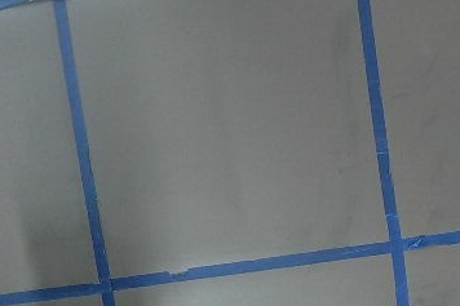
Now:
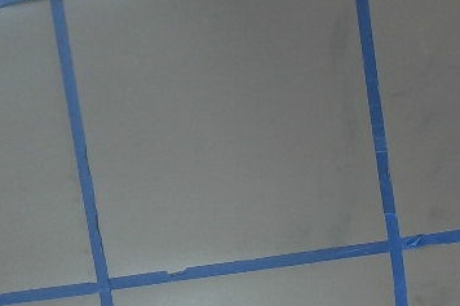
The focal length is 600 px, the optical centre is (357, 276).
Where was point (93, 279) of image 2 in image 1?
[95, 280]
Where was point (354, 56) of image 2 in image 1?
[356, 57]
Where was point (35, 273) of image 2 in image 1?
[37, 273]
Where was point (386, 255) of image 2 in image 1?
[387, 256]
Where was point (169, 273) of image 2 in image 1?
[171, 273]
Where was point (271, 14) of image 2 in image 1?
[273, 16]
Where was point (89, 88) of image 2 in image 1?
[91, 89]
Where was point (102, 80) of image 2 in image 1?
[104, 81]
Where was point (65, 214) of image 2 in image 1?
[67, 215]
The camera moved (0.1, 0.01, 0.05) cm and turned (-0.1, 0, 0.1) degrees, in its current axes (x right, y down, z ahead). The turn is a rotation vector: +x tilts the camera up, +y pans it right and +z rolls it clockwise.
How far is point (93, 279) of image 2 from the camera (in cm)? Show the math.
Same point in image 1: (95, 280)
Lens distortion: small
Corrected for the turn = (95, 280) rotated by (0.1, 0, -0.1) degrees = (95, 279)
Parallax in x = 95 - 93 = 2 px, too small to triangulate
Depth by eye ≈ 49.7 cm
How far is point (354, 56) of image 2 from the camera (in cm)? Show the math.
Same point in image 1: (356, 57)
Lens distortion: small
Corrected for the turn = (356, 57) rotated by (0.1, 0, -0.1) degrees = (356, 56)
Parallax in x = 356 - 354 = 2 px, too small to triangulate
Depth by eye ≈ 47.6 cm
